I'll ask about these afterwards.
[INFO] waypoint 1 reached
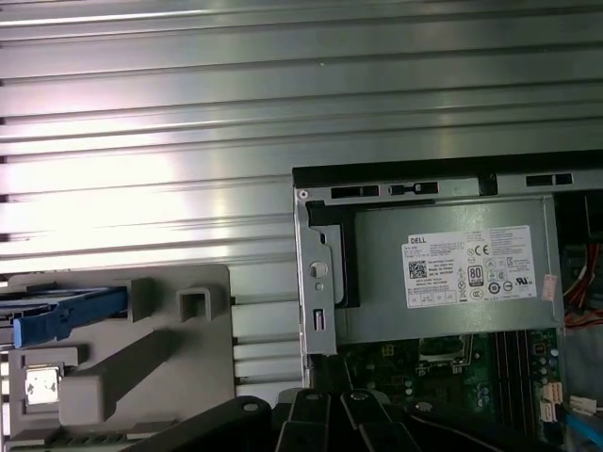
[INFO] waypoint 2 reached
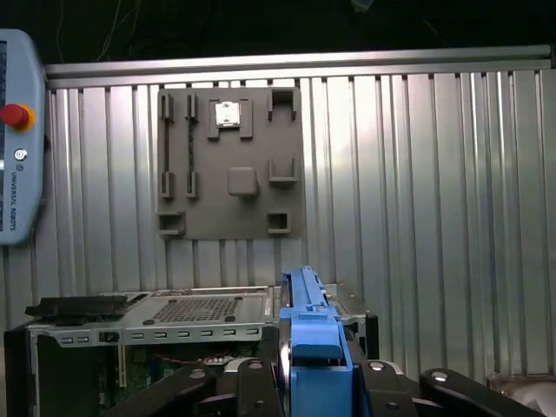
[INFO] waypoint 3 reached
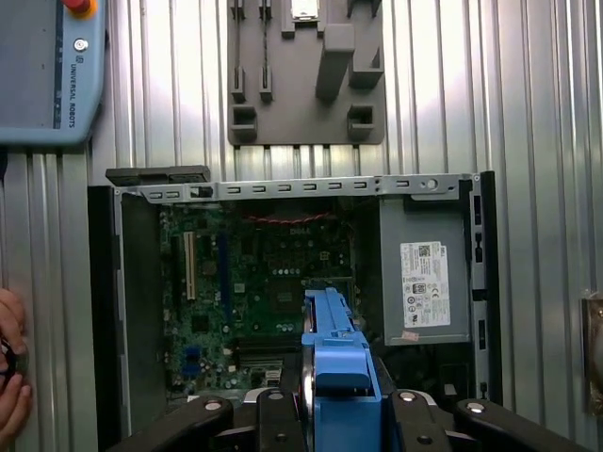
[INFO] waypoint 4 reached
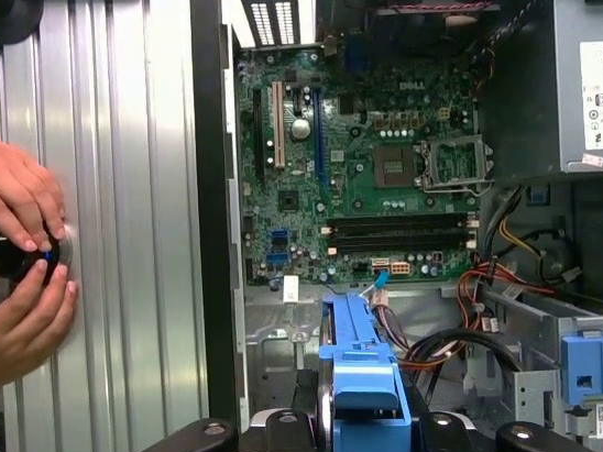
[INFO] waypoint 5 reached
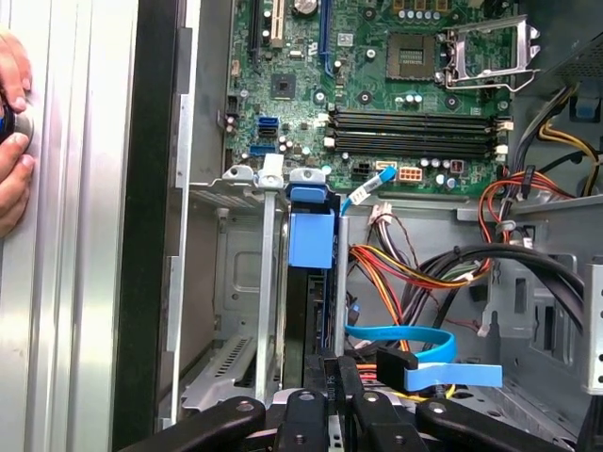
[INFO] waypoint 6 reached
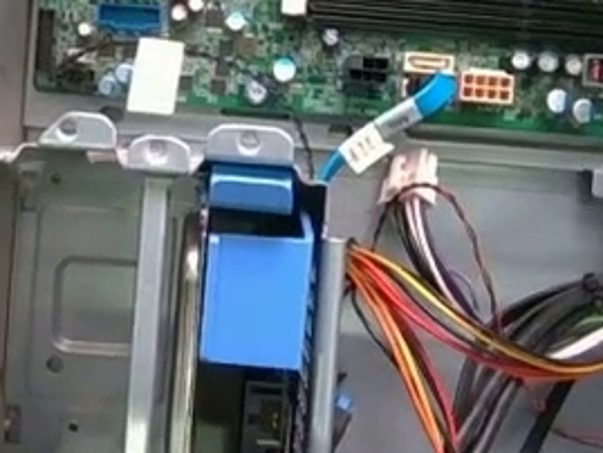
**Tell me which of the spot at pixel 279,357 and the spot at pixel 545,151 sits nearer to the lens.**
The spot at pixel 279,357.

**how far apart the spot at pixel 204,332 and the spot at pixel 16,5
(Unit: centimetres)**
I'd say 16.3cm.

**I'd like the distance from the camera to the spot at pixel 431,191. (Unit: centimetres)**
Estimated at 31.6cm.

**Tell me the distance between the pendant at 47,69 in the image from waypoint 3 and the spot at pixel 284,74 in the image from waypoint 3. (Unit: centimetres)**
approx 29.9cm

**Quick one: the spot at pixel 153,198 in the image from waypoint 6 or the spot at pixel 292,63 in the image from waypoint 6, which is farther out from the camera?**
The spot at pixel 292,63 in the image from waypoint 6, by depth.

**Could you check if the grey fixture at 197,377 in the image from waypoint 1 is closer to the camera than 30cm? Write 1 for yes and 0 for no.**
0

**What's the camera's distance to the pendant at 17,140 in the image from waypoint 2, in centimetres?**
46.3cm, roughly.

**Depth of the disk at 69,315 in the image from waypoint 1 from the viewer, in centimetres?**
Estimated at 24.7cm.

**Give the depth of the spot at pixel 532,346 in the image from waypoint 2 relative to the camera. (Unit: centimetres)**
I'd estimate 50.8cm.

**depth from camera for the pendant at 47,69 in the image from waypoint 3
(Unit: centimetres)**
About 46.5cm from the camera.

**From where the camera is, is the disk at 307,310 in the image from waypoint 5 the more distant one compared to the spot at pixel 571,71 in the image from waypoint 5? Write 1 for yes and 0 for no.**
0

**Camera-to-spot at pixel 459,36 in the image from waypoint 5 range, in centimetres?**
That's 31.5cm.

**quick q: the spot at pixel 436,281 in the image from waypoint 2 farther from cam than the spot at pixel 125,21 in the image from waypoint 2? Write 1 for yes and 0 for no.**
0

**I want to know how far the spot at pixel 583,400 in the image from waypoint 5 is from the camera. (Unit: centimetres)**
Somewhere near 22.3cm.

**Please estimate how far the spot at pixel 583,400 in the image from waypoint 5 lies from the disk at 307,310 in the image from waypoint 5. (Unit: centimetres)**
Roughly 18.3cm.

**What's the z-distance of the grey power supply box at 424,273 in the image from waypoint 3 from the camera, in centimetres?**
Its depth is about 34.1cm.

